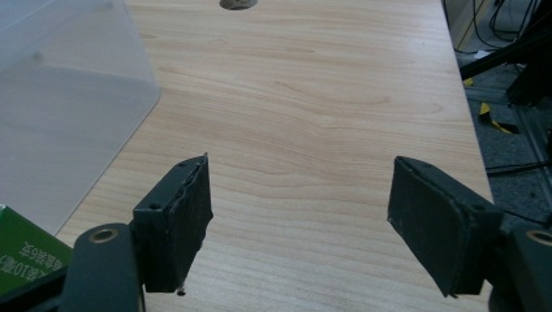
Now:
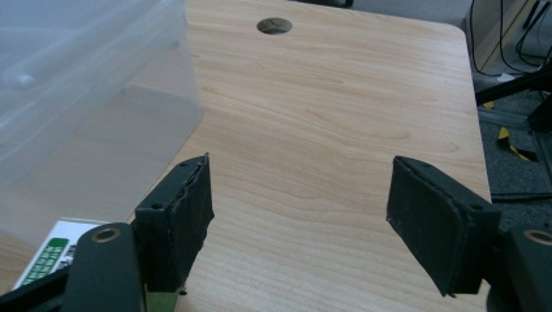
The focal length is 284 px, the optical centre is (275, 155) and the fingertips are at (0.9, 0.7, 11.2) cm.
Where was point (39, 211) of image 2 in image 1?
out of view
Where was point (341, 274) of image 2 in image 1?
[322, 255]
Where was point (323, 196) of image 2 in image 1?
[297, 170]
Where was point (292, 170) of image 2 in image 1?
[261, 146]
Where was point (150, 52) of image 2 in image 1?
[72, 12]
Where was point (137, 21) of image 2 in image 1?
out of view
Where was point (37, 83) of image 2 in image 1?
out of view
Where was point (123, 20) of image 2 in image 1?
out of view
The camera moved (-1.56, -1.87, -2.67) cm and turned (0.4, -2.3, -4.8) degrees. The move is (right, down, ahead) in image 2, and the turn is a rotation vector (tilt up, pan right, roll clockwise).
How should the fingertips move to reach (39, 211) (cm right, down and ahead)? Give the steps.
In image 1: out of view, so can't triangulate
Depth by eye ≈ 14.7 cm
Right of the camera = (x - centre x) * depth / focal length = (39 - 275) * 14.7 / 284 = -12.2 cm
Down from the camera = (y - centre y) * depth / focal length = (211 - 155) * 14.7 / 284 = 2.9 cm
From the fingertips = (right, down, depth) - fingertips = (-12.2, 2.9, 14.7) - (0.9, 0.7, 11.2) = (-13.1, 2.2, 3.5) cm
Would closing now pinch that exact spot? no
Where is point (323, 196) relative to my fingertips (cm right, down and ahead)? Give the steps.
In image 1: (297, 170)
Lens distortion: small
With the camera's turn undone = (297, 170) rotated by (-0.4, 2.3, 4.8) degrees = (307, 174)
Disparity in y = 174 - 196 = -22 px
Pixels from centre = 174 - 155 = 19 px
Depth = (focal length * move down - pixels from centre * move ahead) / disparity = (284 * (-1.87) - 19 * (-2.67)) / (-22) = (-531.08 - (-50.73)) / (-22) = -480.35 / (-22) = 21.8 cm
Right of the camera = (x - centre x) * depth / focal length = (323 - 275) * 21.8 / 284 = 3.7 cm
Down from the camera = (y - centre y) * depth / focal length = (196 - 155) * 21.8 / 284 = 3.1 cm
From the fingertips = (right, down, depth) - fingertips = (3.7, 3.1, 21.8) - (0.9, 0.7, 11.2) = (2.8, 2.4, 10.6) cm
Would closing now pinch that exact spot? no
